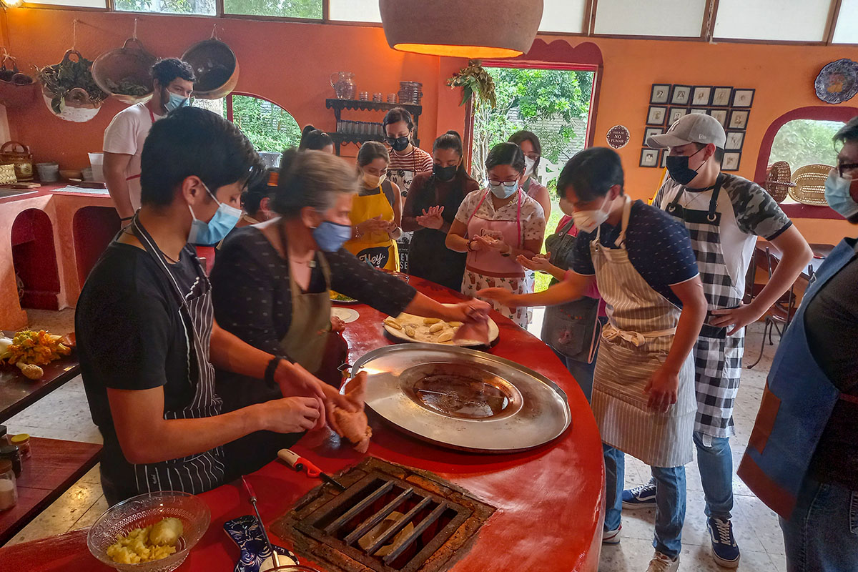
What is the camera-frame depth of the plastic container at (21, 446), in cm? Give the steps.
Edge pixels: (21, 433), (21, 459)
True size across the line of sight: about 11.8 cm
Size in the image = 459 - 433 = 26 px
Focal length: about 510 px
Distance from the camera = focal length * true size / size in the image = 510 * 11.8 / 26 = 231.5 cm
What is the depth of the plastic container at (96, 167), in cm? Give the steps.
Edge pixels: (95, 152), (97, 181)
True size across the line of sight: about 32.4 cm
Size in the image = sqrt((97 - 95)^2 + (181 - 152)^2) = 29 px
Distance from the camera = focal length * true size / size in the image = 510 * 32.4 / 29 = 569.8 cm
